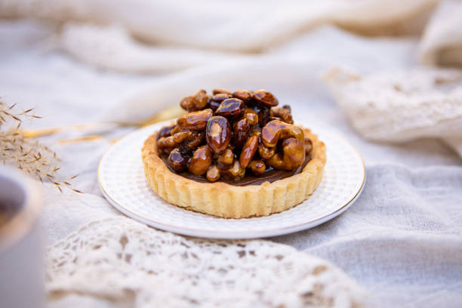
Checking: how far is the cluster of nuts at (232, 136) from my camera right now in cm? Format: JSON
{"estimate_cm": 32}
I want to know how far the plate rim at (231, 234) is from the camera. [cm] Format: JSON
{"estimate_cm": 29}
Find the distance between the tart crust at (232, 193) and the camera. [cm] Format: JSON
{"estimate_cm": 31}
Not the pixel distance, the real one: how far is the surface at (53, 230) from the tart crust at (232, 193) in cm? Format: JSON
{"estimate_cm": 10}
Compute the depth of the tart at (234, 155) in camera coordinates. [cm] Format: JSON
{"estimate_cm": 32}
